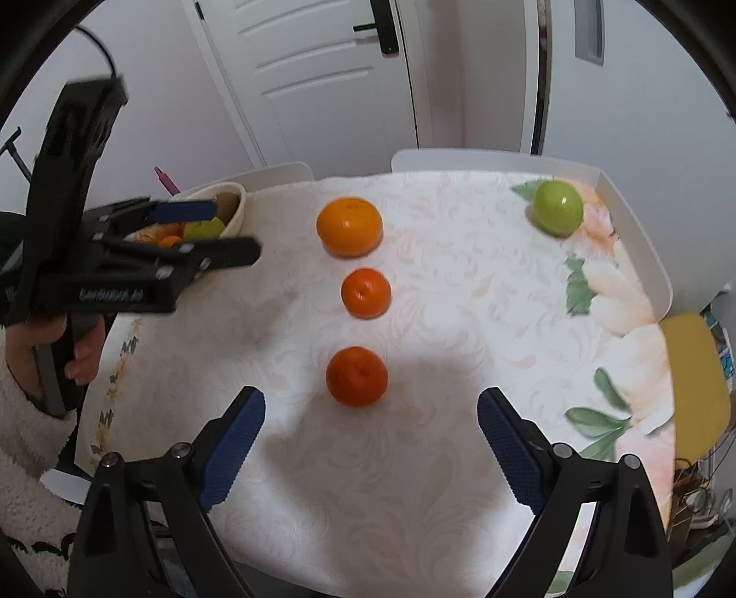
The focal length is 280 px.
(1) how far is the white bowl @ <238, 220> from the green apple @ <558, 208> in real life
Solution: 33.1 cm
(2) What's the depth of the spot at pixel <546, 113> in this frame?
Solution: 24.6 cm
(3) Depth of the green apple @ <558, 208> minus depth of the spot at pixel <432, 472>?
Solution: 5.1 cm
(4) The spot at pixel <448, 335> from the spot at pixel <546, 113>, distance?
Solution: 33.3 cm
